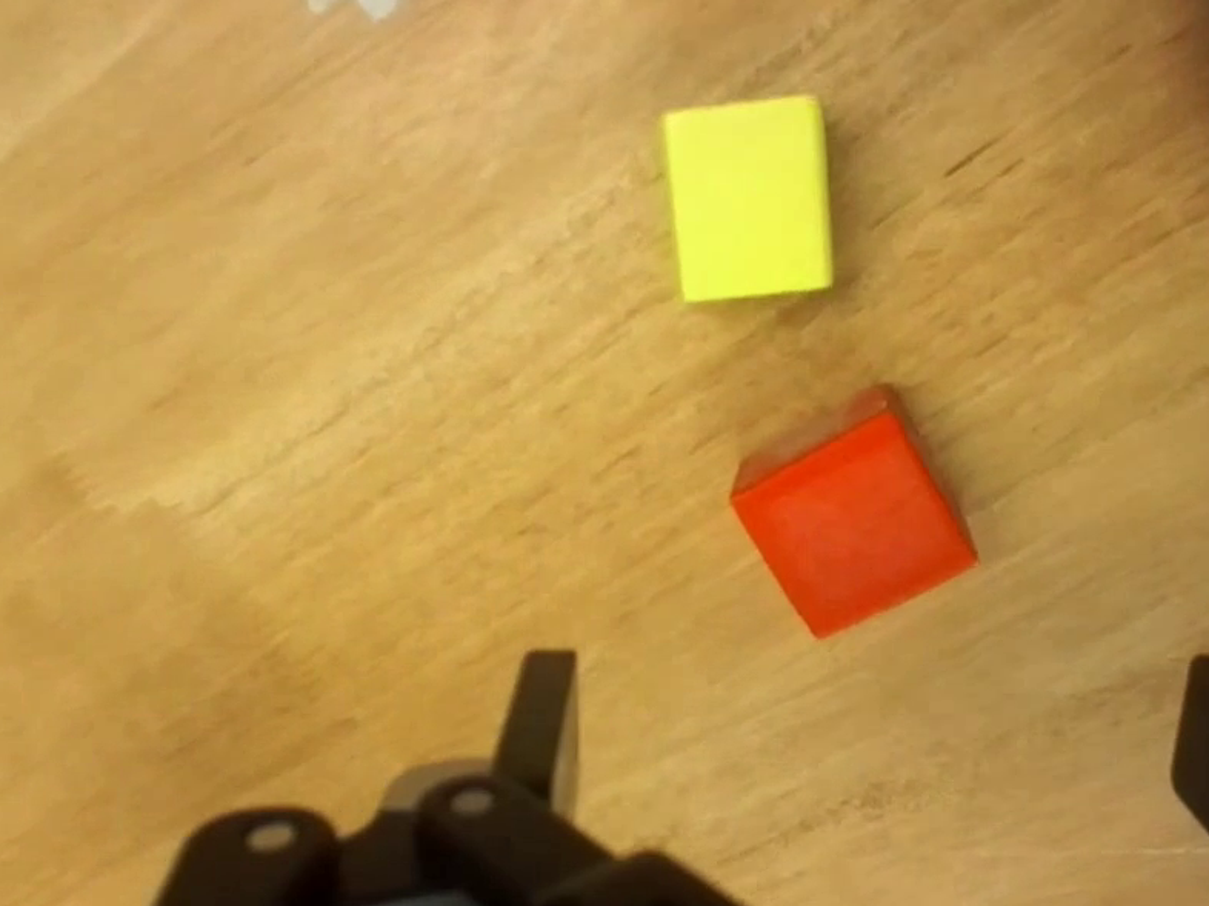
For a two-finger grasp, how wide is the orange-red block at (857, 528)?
0.037 m
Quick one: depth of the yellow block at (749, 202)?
0.204 m
